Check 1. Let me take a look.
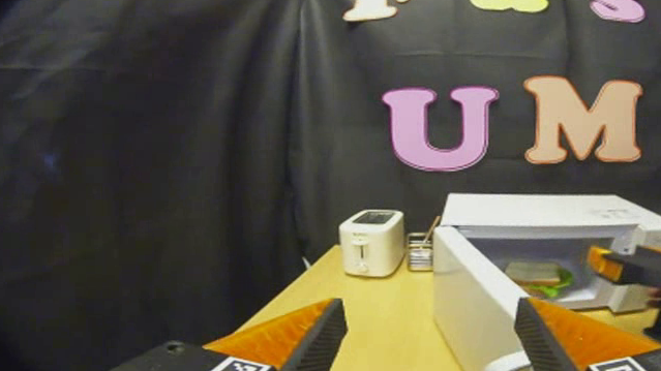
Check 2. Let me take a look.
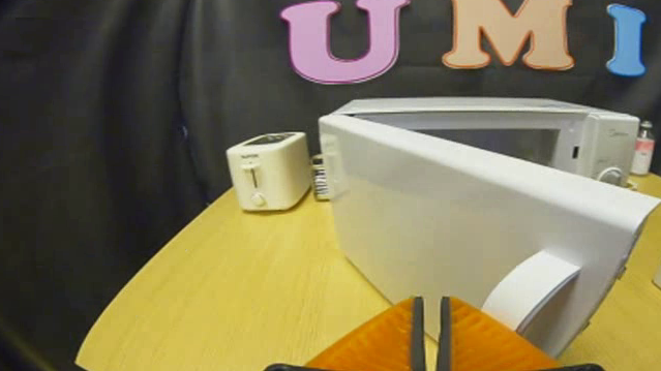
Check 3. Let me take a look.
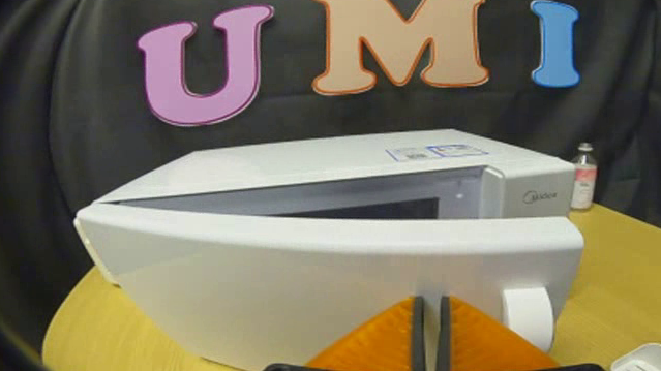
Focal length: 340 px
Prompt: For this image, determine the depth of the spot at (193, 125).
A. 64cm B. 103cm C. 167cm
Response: A

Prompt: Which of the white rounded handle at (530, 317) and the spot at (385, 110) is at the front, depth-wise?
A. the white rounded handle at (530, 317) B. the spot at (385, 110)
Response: A

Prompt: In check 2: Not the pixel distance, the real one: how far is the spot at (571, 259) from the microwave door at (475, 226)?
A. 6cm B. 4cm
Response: A

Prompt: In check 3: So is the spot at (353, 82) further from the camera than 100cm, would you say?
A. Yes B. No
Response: B

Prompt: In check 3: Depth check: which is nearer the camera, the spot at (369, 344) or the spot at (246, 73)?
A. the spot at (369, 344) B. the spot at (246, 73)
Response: A

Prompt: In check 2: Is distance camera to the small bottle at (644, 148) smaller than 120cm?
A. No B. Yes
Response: B

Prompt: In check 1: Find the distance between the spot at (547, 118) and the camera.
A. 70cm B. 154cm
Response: A

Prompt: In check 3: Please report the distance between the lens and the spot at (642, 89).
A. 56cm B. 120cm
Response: A

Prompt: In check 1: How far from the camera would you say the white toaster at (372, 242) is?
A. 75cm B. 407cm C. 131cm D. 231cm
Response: A

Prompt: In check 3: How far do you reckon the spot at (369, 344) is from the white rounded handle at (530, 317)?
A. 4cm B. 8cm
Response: B

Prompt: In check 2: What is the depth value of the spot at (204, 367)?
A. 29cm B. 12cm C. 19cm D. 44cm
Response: A

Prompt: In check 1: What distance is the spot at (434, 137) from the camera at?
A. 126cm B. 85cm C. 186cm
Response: B

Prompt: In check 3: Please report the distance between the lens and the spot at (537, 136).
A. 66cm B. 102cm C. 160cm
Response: A

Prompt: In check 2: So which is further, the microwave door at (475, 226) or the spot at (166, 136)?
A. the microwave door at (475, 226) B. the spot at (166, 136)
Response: B

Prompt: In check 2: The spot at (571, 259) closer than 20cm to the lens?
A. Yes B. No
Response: A

